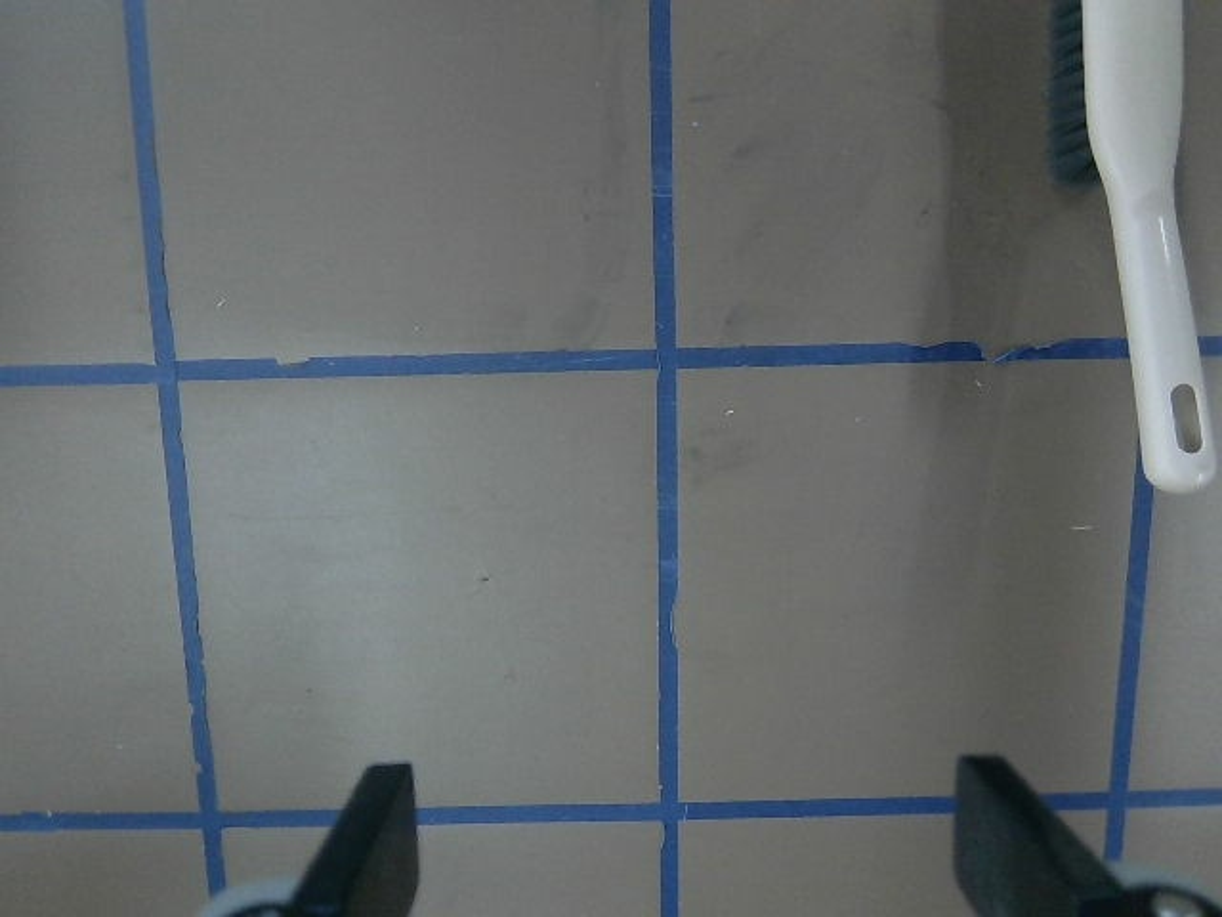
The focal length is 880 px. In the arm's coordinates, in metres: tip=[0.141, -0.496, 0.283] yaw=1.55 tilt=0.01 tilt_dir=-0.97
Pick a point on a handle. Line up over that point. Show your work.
Handle: pixel (1165, 352)
Spot straight below the gripper: (646, 517)
Offset right in the picture: about 0.210 m
Offset up in the picture: about 0.078 m
Picture right, in the arm's axes = (cos(yaw), sin(yaw)) = (cos(1.55), sin(1.55)) = (0.021, 1.000)
Picture up, in the arm's axes = (-sin(yaw), cos(yaw)) = (-1.000, 0.021)
Move = offset right * picture right + offset up * picture up = 0.210 * (0.021, 1.000) + 0.078 * (-1.000, 0.021) = (-0.074, 0.212) m
New position = tip + move = (0.141, -0.496) + (-0.074, 0.212) = (0.067, -0.284) m
Distance to move = sqrt((-0.074)^2 + 0.212^2) = 0.225 m
Already lined up (within 0.02 m)? 0.225 >= 0.02, so no
